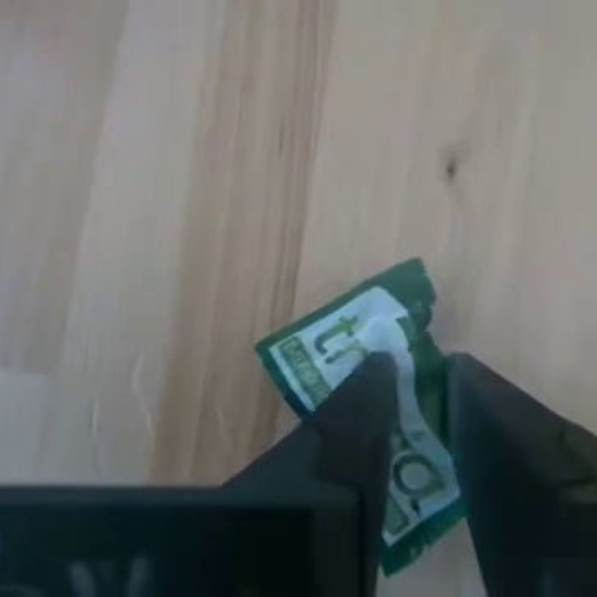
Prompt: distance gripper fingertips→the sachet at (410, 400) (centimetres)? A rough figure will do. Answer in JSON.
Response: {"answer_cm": 1}

